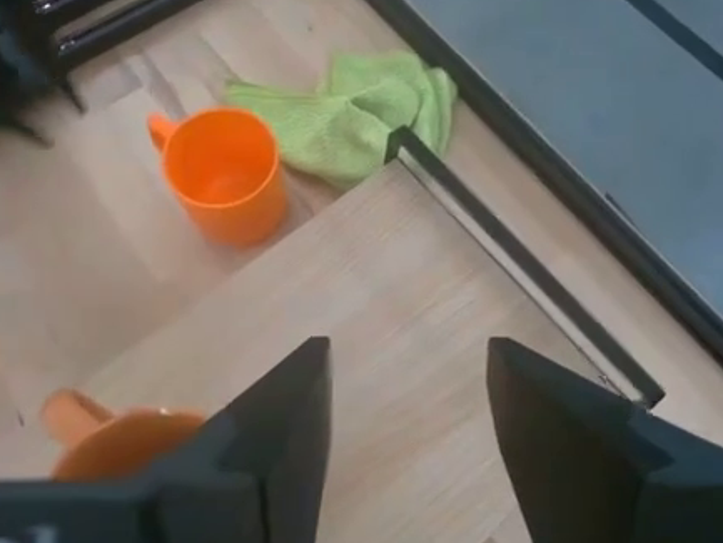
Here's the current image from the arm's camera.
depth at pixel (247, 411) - 7.2 centimetres
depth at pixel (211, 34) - 55.7 centimetres
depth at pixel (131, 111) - 52.2 centimetres
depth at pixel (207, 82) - 53.6 centimetres
